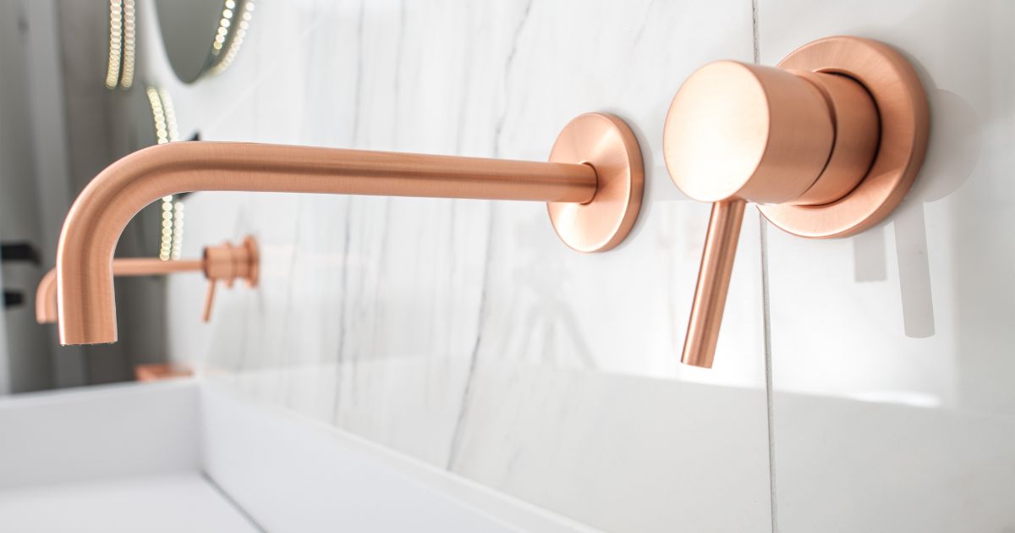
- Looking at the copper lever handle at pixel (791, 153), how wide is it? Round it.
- 3 inches
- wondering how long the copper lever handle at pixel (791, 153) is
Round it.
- 5 inches
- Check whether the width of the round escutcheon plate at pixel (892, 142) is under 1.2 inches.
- No
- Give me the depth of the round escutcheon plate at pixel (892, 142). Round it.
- 13 inches
